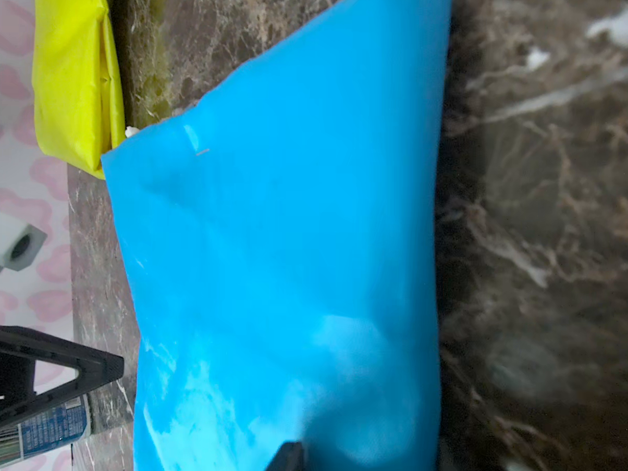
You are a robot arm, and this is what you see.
- distance camera to the surface at <213, 321>: 13.8 cm
- distance from the surface at <466, 207> to the surface at <337, 299>: 4.0 cm
- the surface at <562, 277> vs the surface at <337, 299> farther: the surface at <337, 299>
- the surface at <124, 53> range from camera: 30.2 cm
- the surface at <466, 207> depth estimate: 8.5 cm
